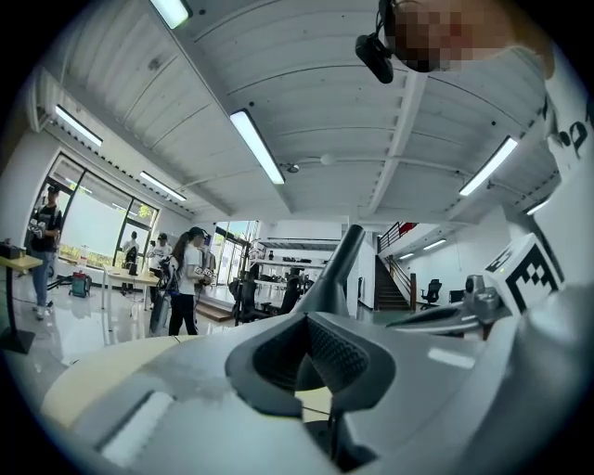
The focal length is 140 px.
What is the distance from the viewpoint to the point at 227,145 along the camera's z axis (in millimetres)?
1445

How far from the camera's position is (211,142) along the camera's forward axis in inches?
54.04

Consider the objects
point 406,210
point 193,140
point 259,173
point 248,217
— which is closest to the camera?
point 193,140

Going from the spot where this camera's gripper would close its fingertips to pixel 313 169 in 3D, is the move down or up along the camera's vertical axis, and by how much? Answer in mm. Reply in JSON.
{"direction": "up", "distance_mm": 1035}

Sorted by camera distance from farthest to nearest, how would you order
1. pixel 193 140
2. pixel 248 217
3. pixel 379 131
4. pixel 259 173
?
1. pixel 248 217
2. pixel 259 173
3. pixel 193 140
4. pixel 379 131

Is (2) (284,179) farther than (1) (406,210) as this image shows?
No

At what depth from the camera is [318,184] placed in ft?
6.855

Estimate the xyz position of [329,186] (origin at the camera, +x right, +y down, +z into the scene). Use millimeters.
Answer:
(489, -858, 2127)

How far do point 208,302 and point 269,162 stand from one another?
3194mm

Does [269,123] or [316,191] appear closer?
[269,123]

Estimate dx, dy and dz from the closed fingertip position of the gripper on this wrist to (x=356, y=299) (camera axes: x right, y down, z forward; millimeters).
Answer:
(944, 920, 2017)

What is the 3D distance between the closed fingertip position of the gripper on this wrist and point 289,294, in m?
1.510

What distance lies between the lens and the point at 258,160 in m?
1.353

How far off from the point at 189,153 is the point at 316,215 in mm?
2363

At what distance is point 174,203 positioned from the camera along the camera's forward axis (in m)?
2.844

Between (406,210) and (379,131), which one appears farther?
(406,210)

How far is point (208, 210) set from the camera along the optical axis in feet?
10.424

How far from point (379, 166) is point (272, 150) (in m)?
1.381

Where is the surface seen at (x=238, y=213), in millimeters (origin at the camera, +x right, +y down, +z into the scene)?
(-1423, -632, 3126)

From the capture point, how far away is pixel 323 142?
1366 mm

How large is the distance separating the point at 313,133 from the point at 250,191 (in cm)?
159.4

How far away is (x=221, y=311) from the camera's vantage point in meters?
2.491

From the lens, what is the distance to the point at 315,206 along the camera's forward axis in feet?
8.995

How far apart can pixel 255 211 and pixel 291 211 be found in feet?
2.808

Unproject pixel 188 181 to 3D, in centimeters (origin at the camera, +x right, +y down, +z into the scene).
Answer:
(-202.5, -108.9, 206.9)

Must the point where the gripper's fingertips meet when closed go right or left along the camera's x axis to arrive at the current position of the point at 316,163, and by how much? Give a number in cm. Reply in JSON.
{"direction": "right", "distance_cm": 21.2}

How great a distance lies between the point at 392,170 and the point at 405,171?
0.386 metres
